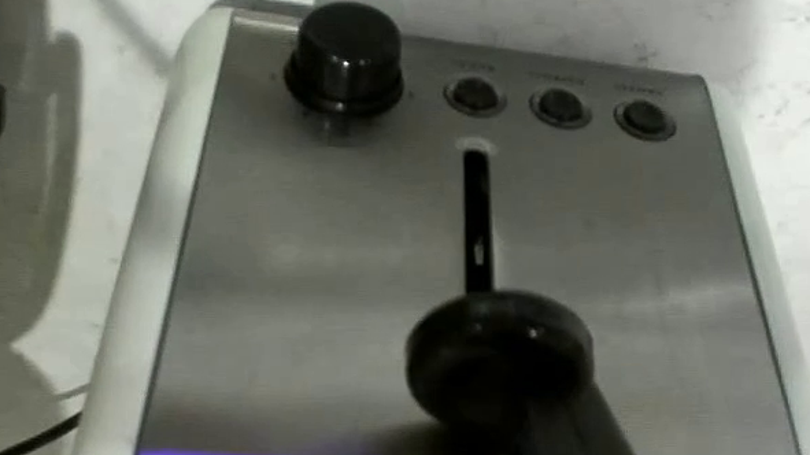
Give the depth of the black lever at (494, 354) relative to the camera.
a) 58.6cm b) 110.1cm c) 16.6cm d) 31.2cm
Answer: c)
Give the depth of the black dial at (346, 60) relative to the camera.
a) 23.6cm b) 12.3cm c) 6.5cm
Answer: a)
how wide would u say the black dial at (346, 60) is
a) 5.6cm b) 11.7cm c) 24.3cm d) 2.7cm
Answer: d)
